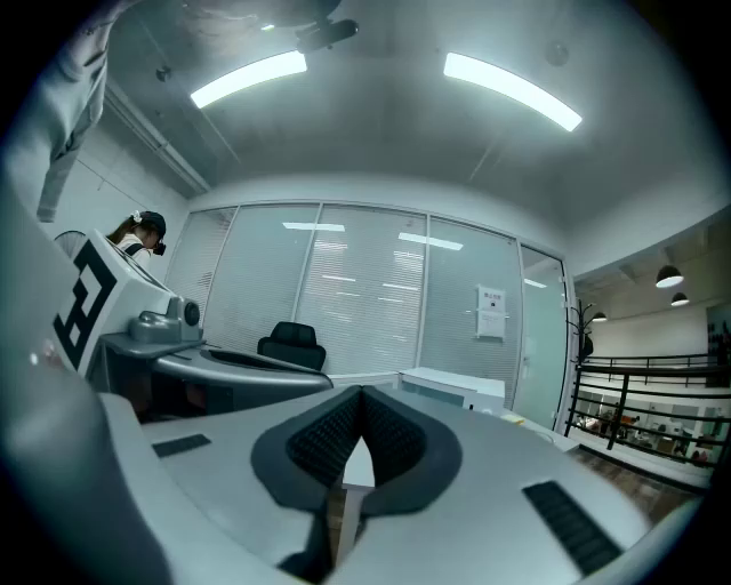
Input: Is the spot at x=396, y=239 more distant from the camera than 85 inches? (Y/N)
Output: N
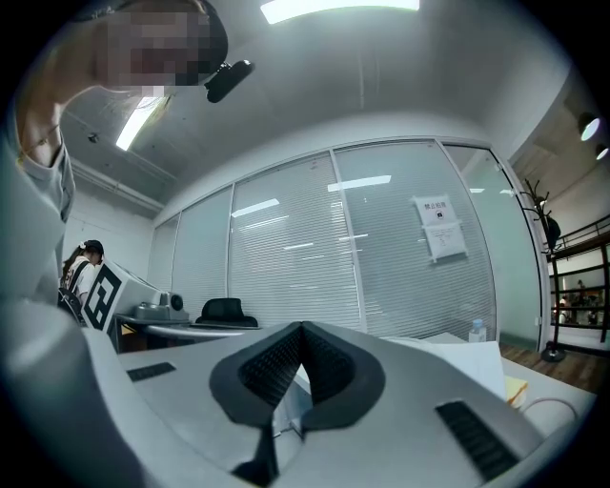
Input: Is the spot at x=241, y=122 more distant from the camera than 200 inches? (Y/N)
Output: N
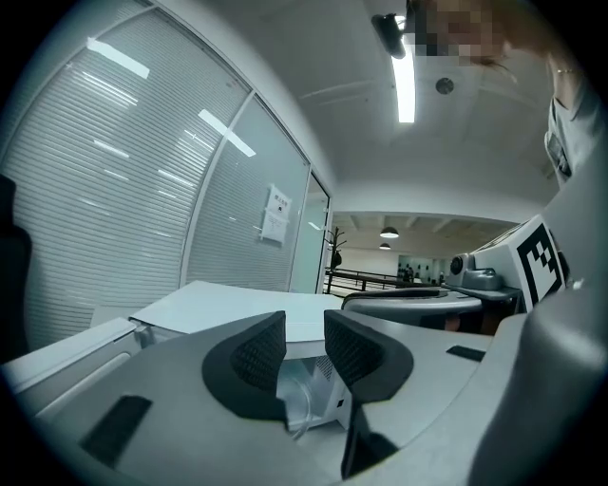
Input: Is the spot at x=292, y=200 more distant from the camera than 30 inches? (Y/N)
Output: Y
